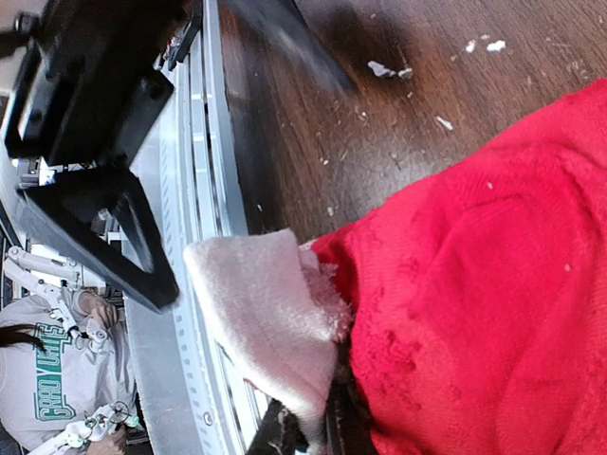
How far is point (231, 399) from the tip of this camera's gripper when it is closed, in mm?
96

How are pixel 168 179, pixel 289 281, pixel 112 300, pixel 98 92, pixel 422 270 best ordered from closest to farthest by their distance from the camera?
pixel 422 270 → pixel 289 281 → pixel 98 92 → pixel 168 179 → pixel 112 300

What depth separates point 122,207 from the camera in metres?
0.135

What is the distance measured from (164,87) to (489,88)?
12.5 centimetres

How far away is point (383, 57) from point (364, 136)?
0.025m

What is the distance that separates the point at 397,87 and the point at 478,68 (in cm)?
2.5

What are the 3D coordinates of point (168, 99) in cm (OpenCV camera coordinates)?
(-6.3, -5.7, 13.0)

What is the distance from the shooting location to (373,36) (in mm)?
87

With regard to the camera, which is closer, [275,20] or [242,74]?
[275,20]

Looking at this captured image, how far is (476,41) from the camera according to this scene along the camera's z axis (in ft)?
0.201

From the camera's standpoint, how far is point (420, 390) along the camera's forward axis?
0.061 m

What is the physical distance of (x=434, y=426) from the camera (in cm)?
5.7

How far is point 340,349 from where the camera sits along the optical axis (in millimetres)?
81

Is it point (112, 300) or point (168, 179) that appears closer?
point (168, 179)

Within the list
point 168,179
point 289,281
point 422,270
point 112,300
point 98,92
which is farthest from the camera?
point 112,300

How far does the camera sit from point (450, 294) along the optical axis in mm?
56

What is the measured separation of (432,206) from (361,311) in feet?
0.102

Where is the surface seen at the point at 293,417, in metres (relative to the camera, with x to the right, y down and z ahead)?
(-0.004, 0.048, 0.070)

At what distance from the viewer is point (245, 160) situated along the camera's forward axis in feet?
0.491

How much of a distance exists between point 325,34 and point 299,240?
77mm

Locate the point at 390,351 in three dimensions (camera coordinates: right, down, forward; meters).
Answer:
(0.018, 0.028, 0.067)

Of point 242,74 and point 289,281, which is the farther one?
point 242,74

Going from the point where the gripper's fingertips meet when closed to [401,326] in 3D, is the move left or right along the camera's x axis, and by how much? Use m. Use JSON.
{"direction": "right", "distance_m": 0.018}

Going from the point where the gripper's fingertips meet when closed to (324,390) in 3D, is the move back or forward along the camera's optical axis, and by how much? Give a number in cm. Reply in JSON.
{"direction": "back", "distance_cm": 1.8}

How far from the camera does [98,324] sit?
0.792 metres

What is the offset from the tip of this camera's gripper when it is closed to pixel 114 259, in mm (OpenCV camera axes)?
(-74, -42, 13)

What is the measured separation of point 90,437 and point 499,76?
113.3cm
